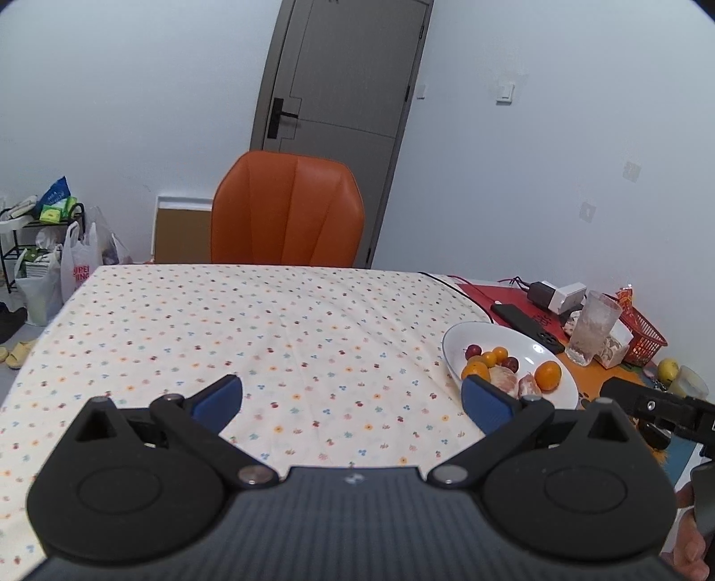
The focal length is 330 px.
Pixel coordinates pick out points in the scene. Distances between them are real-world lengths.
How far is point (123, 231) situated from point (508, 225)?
203.3 cm

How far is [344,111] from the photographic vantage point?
68.22 inches

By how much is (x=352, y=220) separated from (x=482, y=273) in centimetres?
62.0

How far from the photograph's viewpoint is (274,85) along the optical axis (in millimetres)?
1528

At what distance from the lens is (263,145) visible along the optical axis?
5.545 feet

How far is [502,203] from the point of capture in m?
1.185

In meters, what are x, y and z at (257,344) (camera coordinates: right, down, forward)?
(-0.119, 0.057, 0.396)

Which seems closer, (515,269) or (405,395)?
(405,395)

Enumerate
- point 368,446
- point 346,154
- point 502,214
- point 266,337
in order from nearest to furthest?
point 368,446 → point 266,337 → point 502,214 → point 346,154

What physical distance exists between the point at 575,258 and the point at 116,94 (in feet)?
7.475

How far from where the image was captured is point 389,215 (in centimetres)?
208.4

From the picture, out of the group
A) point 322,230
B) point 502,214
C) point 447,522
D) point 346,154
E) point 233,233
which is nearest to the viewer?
point 447,522

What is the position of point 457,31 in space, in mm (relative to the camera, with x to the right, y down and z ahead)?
(565, -1442, 1300)

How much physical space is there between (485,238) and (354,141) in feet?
3.448

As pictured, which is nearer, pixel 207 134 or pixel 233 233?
pixel 233 233

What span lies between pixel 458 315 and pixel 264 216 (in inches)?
28.49

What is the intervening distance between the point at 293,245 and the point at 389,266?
3.491 ft

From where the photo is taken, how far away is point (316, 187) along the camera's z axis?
104.5 centimetres

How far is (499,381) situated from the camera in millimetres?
385

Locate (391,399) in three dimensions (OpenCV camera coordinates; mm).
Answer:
(43, 114, 361)

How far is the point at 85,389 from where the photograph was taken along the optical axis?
9.96 inches

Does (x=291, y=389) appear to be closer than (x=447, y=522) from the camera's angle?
No

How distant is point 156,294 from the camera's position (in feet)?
1.436
